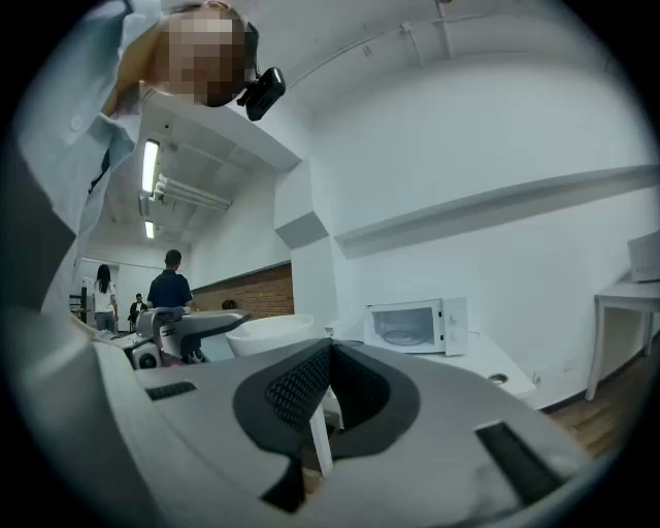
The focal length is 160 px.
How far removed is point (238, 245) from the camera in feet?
6.284

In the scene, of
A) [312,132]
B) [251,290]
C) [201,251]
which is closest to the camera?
[312,132]

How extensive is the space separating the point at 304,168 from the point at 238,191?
6.177 feet

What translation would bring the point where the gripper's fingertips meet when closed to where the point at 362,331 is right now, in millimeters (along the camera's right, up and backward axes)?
(142, -246, -534)

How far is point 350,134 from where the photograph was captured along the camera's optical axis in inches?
41.23

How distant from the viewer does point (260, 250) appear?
1593 mm

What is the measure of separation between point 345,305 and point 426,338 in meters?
0.514

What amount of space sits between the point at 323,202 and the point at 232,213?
2009 millimetres

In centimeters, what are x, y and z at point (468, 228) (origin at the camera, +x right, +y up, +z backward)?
(77.9, 19.7, -70.7)

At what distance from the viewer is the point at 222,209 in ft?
7.969

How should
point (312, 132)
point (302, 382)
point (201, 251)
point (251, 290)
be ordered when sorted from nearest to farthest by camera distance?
point (302, 382), point (312, 132), point (251, 290), point (201, 251)

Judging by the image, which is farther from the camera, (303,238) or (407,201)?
(303,238)

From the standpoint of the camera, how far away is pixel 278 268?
5.190 ft

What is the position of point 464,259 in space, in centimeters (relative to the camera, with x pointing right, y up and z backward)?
(73.9, 2.0, -71.2)

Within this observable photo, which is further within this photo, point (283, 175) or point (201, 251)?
point (201, 251)

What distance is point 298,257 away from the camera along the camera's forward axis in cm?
115.9

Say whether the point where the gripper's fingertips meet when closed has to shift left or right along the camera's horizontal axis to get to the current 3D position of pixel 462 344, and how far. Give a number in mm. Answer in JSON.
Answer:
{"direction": "right", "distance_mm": 507}

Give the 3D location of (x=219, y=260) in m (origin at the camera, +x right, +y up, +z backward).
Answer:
(-1.915, 0.045, -2.318)

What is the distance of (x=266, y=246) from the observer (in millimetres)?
1532

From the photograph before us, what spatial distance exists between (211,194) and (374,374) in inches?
127.21

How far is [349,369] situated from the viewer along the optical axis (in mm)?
83

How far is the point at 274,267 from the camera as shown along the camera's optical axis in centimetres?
162.2

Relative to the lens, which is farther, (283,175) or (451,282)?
(283,175)

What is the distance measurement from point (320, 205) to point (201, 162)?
243.2 centimetres

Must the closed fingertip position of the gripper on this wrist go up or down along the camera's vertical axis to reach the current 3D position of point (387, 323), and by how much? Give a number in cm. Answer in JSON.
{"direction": "down", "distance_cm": 26.7}

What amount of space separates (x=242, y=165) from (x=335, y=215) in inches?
81.47

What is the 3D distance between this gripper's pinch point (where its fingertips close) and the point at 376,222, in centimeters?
86.1
